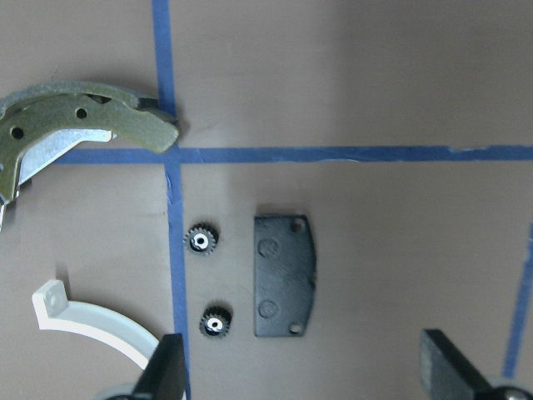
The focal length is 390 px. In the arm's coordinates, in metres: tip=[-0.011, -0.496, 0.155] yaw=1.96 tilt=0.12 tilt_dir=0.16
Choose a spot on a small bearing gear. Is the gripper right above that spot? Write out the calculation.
Small bearing gear: at (201, 239)
Spot straight below the gripper: (292, 255)
Offset right in the picture ≈ -0.060 m
Offset up in the picture ≈ 0.011 m
Picture right, in the arm's axes = (cos(yaw), sin(yaw)) = (cos(1.96), sin(1.96)) = (-0.379, 0.925)
Picture up, in the arm's axes = (-sin(yaw), cos(yaw)) = (-0.925, -0.379)
Move = offset right * picture right + offset up * picture up = -0.060 * (-0.379, 0.925) + 0.011 * (-0.925, -0.379) = (0.013, -0.060) m
Target = tip + move = (-0.011, -0.496) + (0.013, -0.060) = (0.002, -0.556) m
Length of the move = sqrt(0.013^2 + (-0.060)^2) = 0.061 m
Lined up (within 0.02 m)? 0.061 >= 0.02, so no
